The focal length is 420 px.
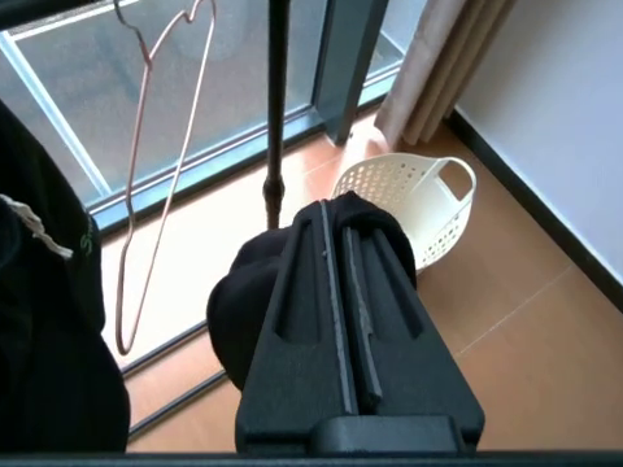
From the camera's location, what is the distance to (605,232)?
1392mm

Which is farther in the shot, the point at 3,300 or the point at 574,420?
the point at 574,420

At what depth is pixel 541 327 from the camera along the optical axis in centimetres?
141.5

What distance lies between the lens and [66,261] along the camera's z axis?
0.561m

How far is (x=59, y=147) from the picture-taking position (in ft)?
3.443

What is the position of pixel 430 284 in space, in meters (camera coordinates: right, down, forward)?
(0.393, 0.170, 1.426)

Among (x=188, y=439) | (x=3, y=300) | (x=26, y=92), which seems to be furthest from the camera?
(x=188, y=439)

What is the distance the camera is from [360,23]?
3.840 feet

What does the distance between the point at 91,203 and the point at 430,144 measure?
1224 millimetres

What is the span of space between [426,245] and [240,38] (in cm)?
83.7

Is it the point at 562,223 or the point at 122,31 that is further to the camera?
the point at 562,223

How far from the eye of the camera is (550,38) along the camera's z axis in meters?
1.227

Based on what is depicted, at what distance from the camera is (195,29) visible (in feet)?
3.409

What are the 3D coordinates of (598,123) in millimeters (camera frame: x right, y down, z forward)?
(836, -320, 1247)

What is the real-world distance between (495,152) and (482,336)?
674 millimetres

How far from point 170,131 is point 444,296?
1.014 meters

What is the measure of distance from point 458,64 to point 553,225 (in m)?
0.665

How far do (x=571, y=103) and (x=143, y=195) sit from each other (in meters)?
1.350

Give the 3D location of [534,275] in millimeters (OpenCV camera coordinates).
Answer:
(772, 146, 1490)

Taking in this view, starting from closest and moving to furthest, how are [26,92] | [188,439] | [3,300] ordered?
[3,300]
[26,92]
[188,439]

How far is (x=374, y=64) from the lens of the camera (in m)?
1.605

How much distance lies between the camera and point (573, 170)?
137.9cm
